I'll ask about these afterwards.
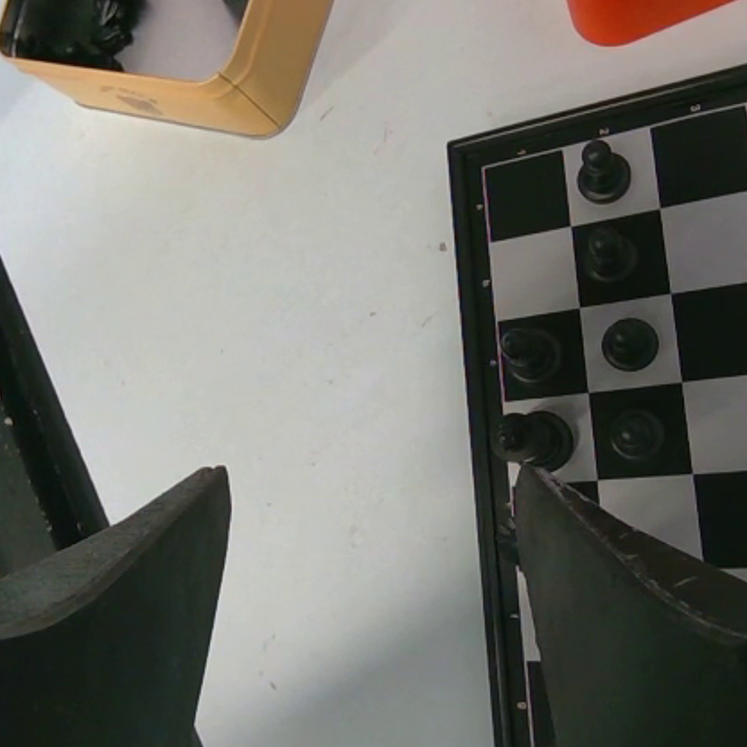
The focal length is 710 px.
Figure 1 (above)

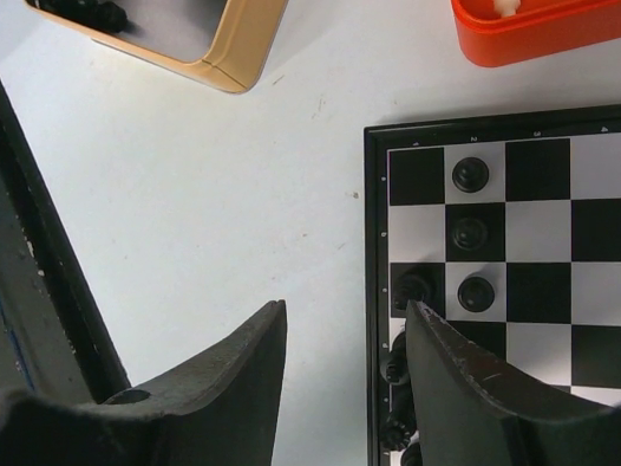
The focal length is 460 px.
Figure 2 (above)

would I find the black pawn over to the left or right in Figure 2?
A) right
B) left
A
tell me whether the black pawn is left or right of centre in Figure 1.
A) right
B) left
A
